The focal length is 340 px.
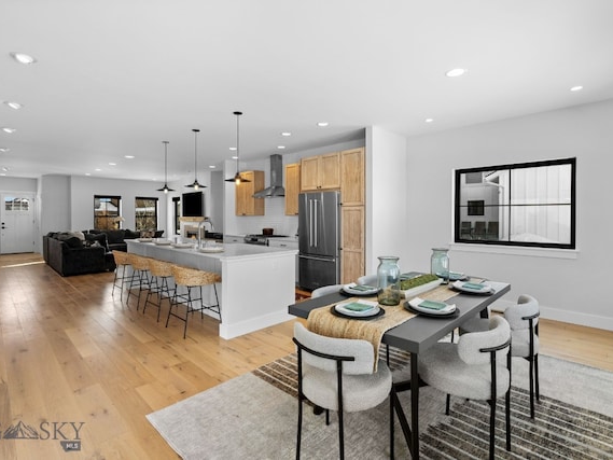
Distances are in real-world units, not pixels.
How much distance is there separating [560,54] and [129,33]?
3.37 metres

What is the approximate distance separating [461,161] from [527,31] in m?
2.71

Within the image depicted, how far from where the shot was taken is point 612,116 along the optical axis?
12.9 feet

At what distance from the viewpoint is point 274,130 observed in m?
5.18

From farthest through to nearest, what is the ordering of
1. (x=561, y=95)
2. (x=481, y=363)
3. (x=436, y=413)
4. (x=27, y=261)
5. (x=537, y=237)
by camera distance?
(x=27, y=261) → (x=537, y=237) → (x=561, y=95) → (x=436, y=413) → (x=481, y=363)

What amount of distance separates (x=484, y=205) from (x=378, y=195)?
5.14 ft

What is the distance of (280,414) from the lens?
2.35 meters

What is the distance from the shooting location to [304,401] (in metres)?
2.50

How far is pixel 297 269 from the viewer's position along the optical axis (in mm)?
6138

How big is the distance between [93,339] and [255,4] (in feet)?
12.0

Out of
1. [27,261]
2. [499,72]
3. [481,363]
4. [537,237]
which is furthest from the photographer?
[27,261]

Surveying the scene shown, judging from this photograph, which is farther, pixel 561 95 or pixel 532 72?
pixel 561 95

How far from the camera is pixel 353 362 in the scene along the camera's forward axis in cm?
168

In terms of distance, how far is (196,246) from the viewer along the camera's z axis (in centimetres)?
476

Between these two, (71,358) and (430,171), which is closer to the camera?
(71,358)

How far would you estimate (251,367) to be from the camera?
305cm

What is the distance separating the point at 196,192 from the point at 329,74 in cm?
840

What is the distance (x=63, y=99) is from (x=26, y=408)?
10.3 ft

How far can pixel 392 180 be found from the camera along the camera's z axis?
536 centimetres

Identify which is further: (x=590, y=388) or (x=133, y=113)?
(x=133, y=113)

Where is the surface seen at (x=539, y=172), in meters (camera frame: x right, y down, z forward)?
(3.09, -0.76, 4.57)

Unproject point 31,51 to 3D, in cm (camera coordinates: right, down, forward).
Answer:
(-218, -142, 263)

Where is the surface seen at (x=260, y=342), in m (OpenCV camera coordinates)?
(-0.51, 1.22, 3.67)
